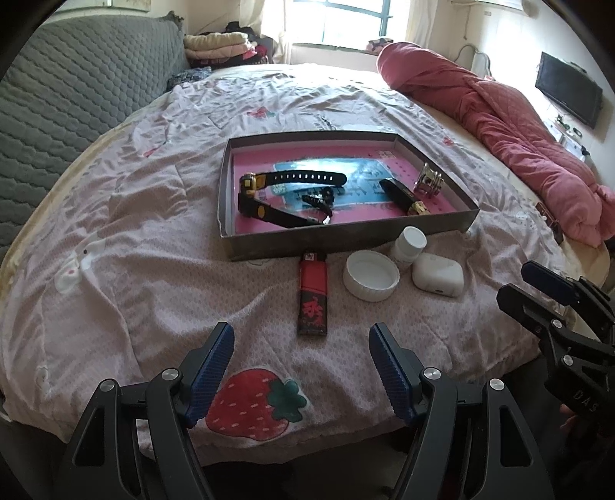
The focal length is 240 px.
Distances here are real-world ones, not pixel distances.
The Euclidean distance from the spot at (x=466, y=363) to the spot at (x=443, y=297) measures 70 millimetres.
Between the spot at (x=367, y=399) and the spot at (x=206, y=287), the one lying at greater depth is the spot at (x=206, y=287).
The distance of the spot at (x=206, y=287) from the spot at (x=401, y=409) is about 169 millimetres.
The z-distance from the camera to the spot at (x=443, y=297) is 204 millimetres.
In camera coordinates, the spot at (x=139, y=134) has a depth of 400 millimetres.
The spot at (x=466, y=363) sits 164 millimetres from the camera.
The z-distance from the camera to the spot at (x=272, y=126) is 437 millimetres.
